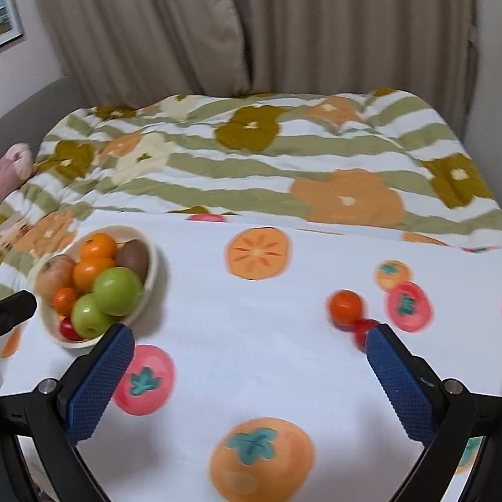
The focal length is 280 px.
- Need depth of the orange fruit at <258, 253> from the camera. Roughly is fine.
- roughly 0.35 meters
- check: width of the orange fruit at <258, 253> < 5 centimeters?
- no
